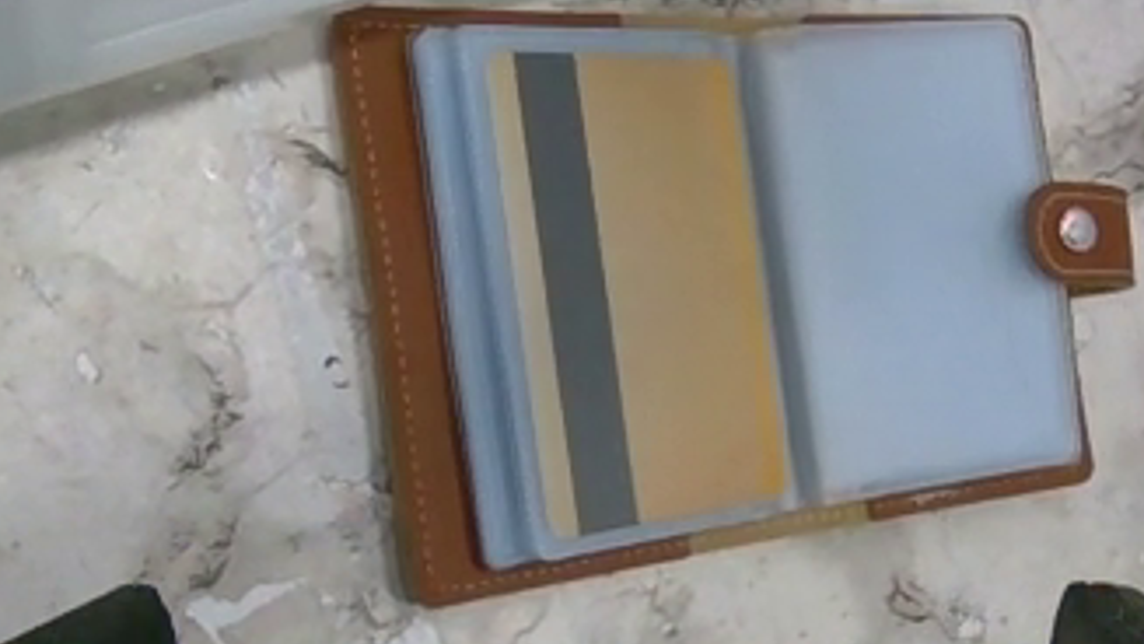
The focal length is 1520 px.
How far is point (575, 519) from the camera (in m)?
0.267
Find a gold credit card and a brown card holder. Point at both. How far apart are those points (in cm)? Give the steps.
Gold credit card: at (634, 250), depth ≈ 27.7 cm
Brown card holder: at (1079, 208), depth ≈ 31.8 cm
Offset in the image plane ≈ 9.3 cm
Depth offset = 31.8 - 27.7 = 4.1 cm
Total distance = √(offset in the image plane² + depth offset²) = √(9.3² + 4.1²) = 10.2 cm
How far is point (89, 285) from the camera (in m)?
0.236
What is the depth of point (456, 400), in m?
0.261
